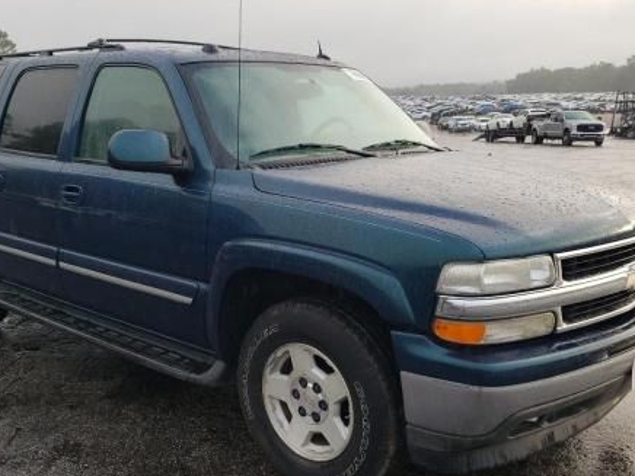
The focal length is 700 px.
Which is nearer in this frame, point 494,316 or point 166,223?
point 494,316

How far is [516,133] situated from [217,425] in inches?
1382

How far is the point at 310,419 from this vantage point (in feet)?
9.70

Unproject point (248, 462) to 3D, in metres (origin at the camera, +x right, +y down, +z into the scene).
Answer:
(-0.33, 1.06, 3.28)

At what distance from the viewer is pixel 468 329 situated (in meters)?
2.45

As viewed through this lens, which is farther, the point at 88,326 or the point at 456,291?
the point at 88,326

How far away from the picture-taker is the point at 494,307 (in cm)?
243

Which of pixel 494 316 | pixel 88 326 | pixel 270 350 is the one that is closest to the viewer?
pixel 494 316

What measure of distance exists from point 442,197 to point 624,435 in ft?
5.70

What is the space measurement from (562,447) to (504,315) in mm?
1353

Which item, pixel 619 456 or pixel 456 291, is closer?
pixel 456 291

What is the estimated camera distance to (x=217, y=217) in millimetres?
3118

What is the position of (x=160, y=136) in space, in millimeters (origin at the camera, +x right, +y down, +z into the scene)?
(-694, -451, 3102)

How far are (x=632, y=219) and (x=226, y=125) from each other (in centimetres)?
184

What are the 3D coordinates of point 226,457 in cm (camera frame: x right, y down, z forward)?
(-44, 105, 331)

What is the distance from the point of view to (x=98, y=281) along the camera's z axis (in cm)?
378

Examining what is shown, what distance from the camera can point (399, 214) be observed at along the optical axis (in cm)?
266

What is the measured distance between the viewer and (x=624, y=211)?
3032 millimetres

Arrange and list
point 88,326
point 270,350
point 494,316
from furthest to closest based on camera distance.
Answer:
1. point 88,326
2. point 270,350
3. point 494,316

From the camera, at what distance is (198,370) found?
130 inches

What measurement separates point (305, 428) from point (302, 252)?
787 millimetres

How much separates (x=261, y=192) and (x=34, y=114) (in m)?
2.04

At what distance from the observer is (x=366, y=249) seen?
261 cm
